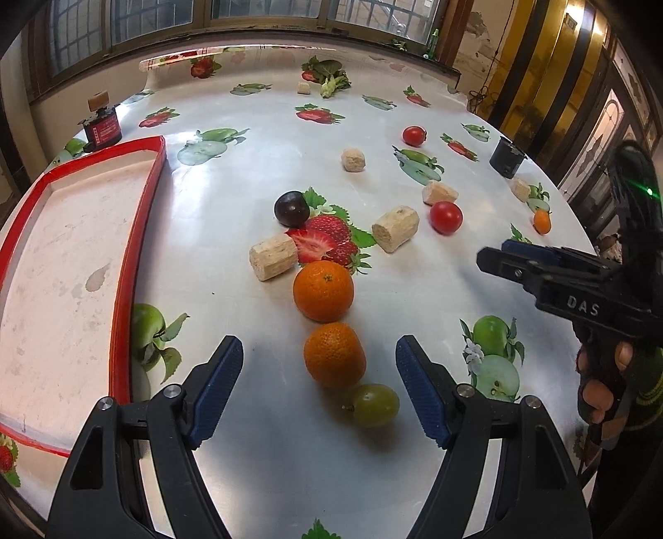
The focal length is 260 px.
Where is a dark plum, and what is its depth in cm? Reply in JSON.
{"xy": [291, 208], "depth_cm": 18.4}
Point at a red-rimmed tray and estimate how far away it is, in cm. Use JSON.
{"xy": [120, 290], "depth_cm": 11.7}
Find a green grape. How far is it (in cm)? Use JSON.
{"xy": [375, 405], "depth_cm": 11.3}
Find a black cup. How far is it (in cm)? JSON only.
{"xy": [506, 156], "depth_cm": 33.4}
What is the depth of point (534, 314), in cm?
18.9
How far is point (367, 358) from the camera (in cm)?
14.9
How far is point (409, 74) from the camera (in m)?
0.489
